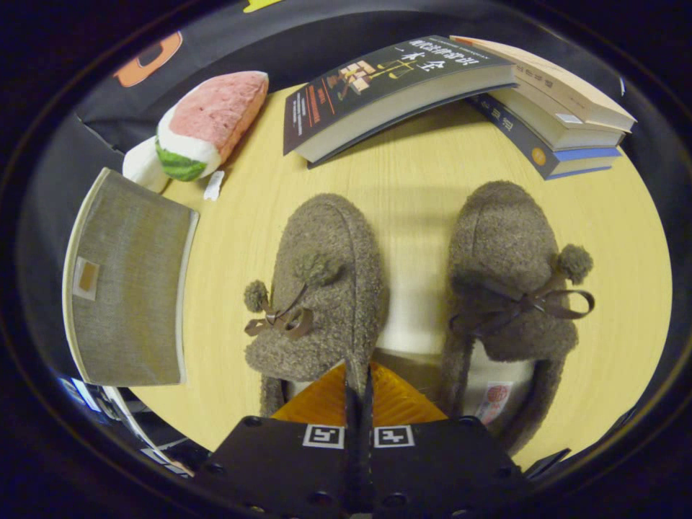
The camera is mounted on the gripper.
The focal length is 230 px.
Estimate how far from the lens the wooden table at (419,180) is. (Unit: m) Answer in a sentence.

I'd say 0.207 m.

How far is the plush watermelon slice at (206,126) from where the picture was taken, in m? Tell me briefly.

Looks like 0.219 m.

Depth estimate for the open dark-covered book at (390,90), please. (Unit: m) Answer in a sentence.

It's about 0.156 m away.

